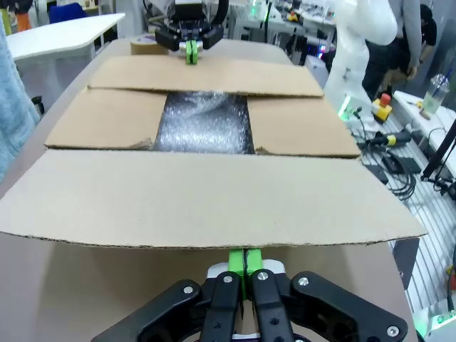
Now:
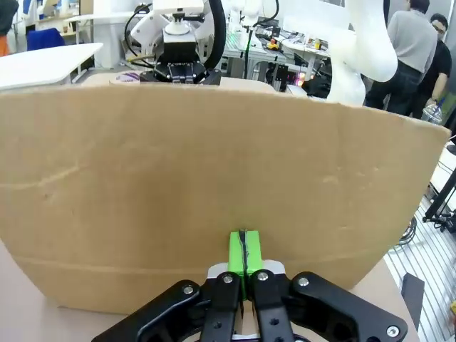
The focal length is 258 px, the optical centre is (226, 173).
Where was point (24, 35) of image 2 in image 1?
[46, 11]
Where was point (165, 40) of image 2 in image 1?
[176, 3]
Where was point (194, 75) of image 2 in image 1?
[200, 29]
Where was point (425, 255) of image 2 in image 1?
[424, 216]
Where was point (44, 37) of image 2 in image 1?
[66, 11]
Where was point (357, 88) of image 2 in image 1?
[360, 52]
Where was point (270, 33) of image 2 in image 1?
[290, 5]
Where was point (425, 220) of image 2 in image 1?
[422, 179]
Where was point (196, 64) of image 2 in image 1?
[203, 22]
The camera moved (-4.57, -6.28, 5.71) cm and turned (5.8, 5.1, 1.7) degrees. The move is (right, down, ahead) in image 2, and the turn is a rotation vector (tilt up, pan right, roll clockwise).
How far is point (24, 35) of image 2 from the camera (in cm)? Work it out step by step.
Match in image 1: (46, 11)
Lens distortion: too large to triangulate
Depth by eye ≈ 258.8 cm
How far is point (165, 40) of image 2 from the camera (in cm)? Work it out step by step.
Match in image 1: (176, 3)
Lens distortion: too large to triangulate
Depth by eye ≈ 35.9 cm
